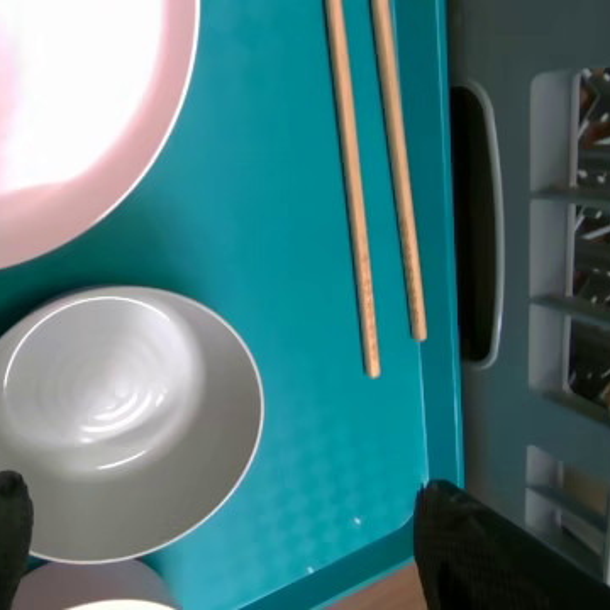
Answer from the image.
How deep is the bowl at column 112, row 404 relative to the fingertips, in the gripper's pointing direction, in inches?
5.5
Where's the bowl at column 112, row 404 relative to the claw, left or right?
left
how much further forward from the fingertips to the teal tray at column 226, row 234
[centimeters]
17.3
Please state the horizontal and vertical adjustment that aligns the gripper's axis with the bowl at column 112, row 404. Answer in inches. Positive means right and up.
(-2.1, -3.2)
